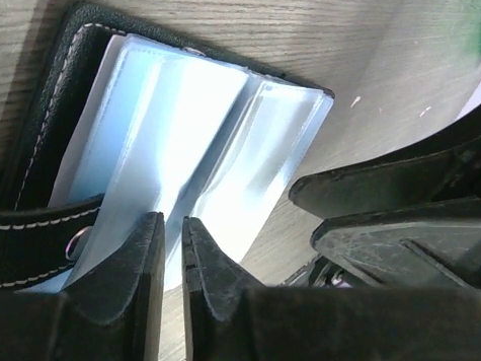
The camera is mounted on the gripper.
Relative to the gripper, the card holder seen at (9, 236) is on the left.
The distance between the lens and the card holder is 9.2 cm.
